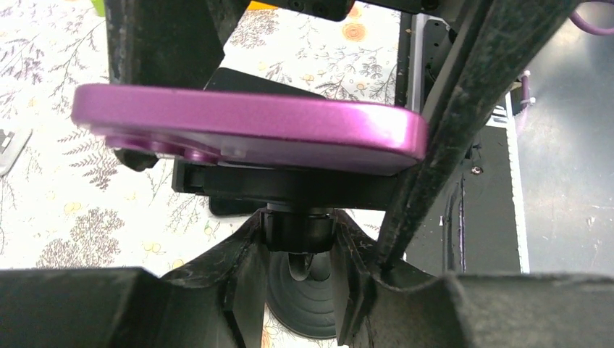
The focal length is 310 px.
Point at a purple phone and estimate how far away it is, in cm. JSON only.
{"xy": [218, 128], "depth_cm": 5.2}
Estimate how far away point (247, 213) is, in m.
0.317
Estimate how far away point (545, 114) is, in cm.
39.3
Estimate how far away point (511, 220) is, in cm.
33.2
